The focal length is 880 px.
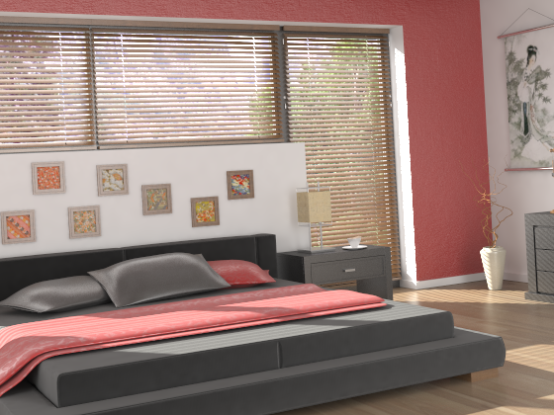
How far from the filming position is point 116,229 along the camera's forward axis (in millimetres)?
5756

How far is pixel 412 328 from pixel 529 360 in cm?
76

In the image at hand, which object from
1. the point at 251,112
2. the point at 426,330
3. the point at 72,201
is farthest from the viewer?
the point at 251,112

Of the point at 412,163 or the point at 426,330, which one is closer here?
the point at 426,330

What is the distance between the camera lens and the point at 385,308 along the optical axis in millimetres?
4310

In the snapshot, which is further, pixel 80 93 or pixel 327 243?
pixel 327 243

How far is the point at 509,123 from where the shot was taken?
22.9 ft

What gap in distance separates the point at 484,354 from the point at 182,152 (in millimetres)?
2709

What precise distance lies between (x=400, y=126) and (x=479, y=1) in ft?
4.28

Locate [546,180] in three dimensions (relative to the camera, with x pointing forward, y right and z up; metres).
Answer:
(6.71, 2.08, 0.21)

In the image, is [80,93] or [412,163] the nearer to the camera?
[80,93]

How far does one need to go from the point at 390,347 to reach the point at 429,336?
0.73ft

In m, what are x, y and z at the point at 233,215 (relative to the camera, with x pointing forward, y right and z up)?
(6.13, -0.30, -0.06)

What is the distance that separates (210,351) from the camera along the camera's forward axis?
3.59 meters

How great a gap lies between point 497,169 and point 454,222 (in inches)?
22.8

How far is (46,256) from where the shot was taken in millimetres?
5376

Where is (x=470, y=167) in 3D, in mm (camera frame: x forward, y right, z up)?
(7204, 1600, 331)

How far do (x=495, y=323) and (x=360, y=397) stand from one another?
178 cm

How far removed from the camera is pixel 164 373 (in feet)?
11.5

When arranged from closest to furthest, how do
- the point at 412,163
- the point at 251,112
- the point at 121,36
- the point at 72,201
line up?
the point at 72,201
the point at 121,36
the point at 251,112
the point at 412,163

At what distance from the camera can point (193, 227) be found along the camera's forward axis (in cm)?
600

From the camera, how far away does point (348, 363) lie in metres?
3.74

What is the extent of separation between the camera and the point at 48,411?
10.7 feet
